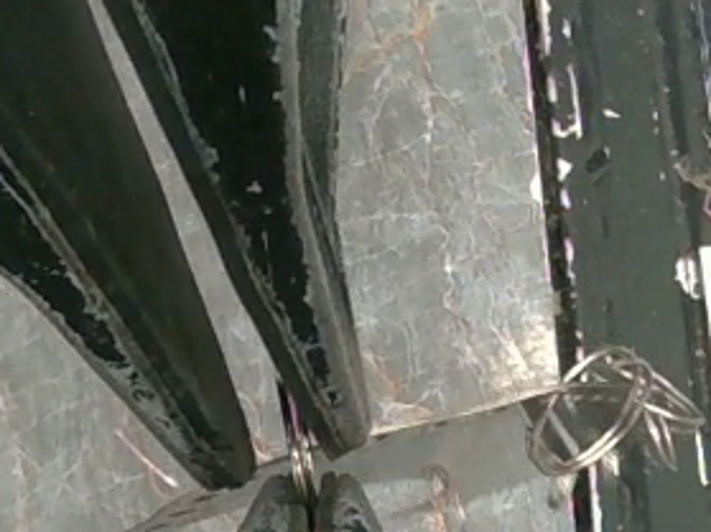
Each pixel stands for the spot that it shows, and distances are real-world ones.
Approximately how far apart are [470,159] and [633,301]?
0.275 feet

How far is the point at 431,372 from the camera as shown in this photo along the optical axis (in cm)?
41.2

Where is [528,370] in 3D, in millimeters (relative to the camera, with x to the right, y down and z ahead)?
(64, 39, 407)

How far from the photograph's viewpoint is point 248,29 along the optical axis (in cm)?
8.9

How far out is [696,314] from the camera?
0.404m

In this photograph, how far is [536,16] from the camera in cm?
45.3

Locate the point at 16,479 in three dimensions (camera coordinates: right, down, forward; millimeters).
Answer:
(-133, 84, 423)

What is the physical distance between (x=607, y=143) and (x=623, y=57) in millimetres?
37

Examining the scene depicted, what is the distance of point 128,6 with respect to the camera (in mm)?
86

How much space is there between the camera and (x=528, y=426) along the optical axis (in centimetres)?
40.1

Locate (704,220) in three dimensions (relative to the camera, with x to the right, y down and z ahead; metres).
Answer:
(0.129, -0.016, 0.414)

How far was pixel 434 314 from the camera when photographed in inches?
16.48

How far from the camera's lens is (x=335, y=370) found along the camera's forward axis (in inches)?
4.68

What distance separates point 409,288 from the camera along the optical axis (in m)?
0.424
